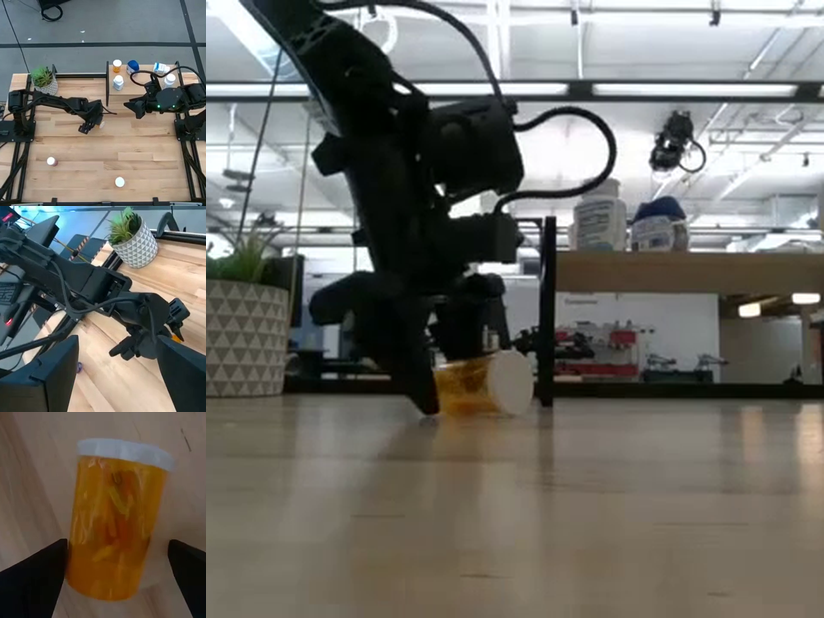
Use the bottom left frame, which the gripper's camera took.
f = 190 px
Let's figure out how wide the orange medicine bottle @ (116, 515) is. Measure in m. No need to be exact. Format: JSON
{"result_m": 0.04}
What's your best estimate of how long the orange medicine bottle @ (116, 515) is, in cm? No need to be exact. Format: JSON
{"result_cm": 8}
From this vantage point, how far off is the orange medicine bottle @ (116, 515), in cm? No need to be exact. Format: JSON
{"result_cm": 8}
